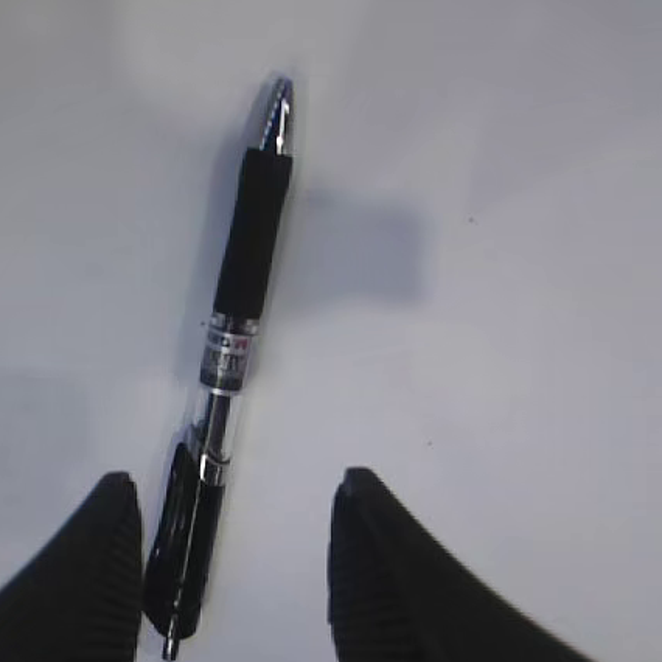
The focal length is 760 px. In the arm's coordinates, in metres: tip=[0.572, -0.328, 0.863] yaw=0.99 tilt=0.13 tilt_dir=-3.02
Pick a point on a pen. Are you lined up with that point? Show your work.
Pen: pixel (201, 459)
Going straight down, the gripper lands at: (248, 355)
Error right in the image ≈ -0.011 m
Error up in the image ≈ -0.027 m
Image right, in the arm's axes = (cos(yaw), sin(yaw)) = (cos(0.99), sin(0.99)) = (0.549, 0.836)
Image up, in the arm's axes = (-sin(yaw), cos(yaw)) = (-0.836, 0.549)
Move = error right × image right + error up × image up = -0.011 × (0.549, 0.836) + (-0.027) × (-0.836, 0.549) = (0.017, -0.024) m
Goal = tip + move = (0.572, -0.328) + (0.017, -0.024) = (0.589, -0.352) m
Length of the move = √(0.017² + (-0.024)²) = 0.029 m
Lined up (within 0.02 m)? 0.029 ≥ 0.02, so no
